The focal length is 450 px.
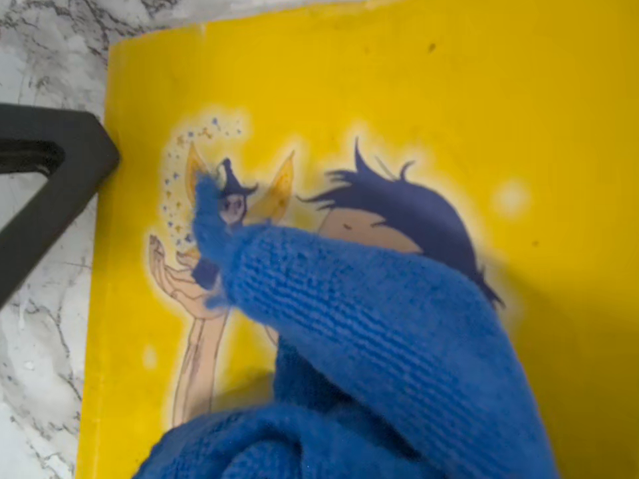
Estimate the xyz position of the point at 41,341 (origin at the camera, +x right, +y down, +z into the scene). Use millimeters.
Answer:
(-95, 33, 151)

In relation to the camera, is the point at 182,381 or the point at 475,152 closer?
the point at 475,152

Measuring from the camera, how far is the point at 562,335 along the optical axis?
0.082 m

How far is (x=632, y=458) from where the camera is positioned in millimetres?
77

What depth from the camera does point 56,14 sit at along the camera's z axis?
15.5 cm

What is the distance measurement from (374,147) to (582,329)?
0.053m

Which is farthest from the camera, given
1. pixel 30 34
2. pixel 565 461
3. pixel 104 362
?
pixel 30 34

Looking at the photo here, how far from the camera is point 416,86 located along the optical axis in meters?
0.095

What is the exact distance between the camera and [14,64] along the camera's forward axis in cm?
16.3

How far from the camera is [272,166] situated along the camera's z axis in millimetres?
110

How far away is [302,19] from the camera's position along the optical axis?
0.108m

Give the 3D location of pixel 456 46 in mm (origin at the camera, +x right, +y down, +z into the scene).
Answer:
(27, -35, 92)

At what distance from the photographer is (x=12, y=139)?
0.106 m

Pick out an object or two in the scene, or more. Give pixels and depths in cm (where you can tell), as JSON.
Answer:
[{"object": "blue cloth", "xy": [370, 438]}, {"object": "yellow book", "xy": [543, 60], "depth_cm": 8.6}]

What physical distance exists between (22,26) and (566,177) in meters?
0.178

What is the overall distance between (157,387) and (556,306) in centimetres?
10.1

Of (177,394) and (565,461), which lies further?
(177,394)
